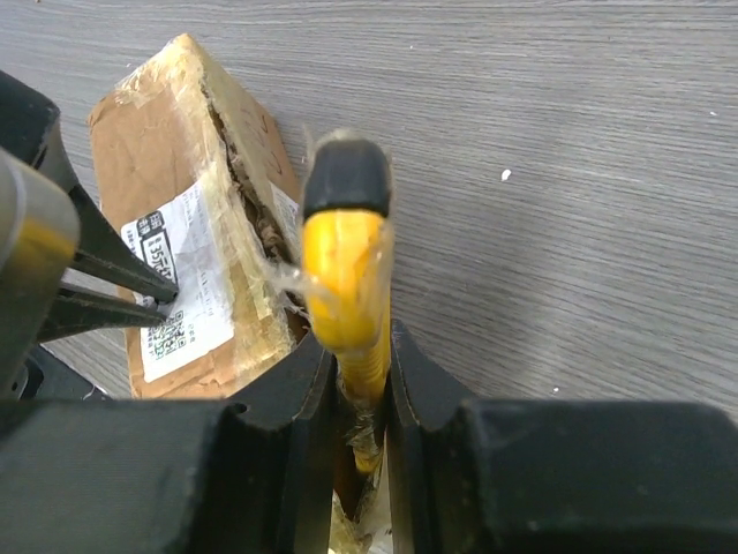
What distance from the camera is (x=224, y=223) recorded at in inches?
6.70

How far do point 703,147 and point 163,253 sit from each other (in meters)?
0.22

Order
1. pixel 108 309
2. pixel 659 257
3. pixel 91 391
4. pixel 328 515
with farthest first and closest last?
pixel 91 391 → pixel 659 257 → pixel 108 309 → pixel 328 515

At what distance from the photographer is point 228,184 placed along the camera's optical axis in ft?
0.57

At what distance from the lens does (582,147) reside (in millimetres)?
197

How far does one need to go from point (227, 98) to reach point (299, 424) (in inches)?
7.27

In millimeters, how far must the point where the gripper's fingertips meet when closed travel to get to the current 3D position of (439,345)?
63

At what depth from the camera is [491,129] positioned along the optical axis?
21.6 cm

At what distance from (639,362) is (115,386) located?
282mm

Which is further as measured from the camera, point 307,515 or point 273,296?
point 273,296

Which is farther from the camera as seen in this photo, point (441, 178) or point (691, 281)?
point (441, 178)

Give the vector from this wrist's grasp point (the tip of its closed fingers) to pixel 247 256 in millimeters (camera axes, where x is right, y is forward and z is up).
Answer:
(-42, 13, 25)

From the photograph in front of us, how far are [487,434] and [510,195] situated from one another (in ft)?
0.61

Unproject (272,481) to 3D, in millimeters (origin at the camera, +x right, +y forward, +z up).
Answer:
(-12, 53, -24)

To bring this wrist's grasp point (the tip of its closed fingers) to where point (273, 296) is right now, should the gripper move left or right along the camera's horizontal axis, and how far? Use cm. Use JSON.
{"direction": "left", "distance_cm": 3.1}

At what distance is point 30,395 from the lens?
299 millimetres

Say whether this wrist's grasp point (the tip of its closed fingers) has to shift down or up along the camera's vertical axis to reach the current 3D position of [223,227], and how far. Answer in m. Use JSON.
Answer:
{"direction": "up", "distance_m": 0.036}

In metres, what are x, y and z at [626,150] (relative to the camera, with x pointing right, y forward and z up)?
(0.108, 0.189, 0.053)

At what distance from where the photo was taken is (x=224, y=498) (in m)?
0.04

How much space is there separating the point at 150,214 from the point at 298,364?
0.410 feet

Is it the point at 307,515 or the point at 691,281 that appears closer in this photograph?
the point at 307,515

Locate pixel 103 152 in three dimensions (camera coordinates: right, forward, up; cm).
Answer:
(-12.7, 21.2, 5.9)

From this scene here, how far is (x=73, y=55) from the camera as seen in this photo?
39.1cm

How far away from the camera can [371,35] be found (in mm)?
260

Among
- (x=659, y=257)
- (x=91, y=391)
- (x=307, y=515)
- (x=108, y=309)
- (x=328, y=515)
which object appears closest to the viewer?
(x=307, y=515)

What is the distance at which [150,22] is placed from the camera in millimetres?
355

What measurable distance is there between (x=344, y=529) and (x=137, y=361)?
0.10 metres
